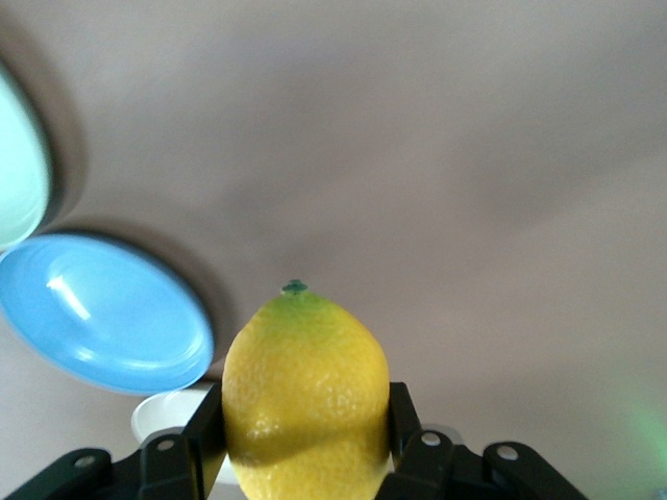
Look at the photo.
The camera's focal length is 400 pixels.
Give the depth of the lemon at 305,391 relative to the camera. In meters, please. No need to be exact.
0.12 meters
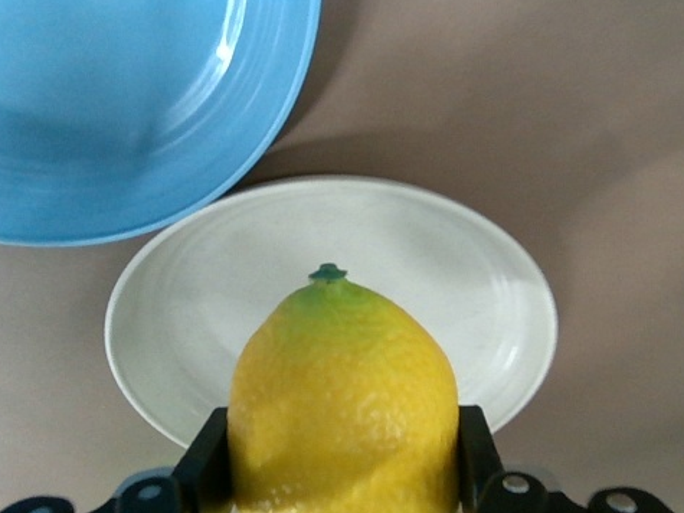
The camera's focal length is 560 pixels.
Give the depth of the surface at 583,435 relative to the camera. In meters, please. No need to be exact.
0.34 meters
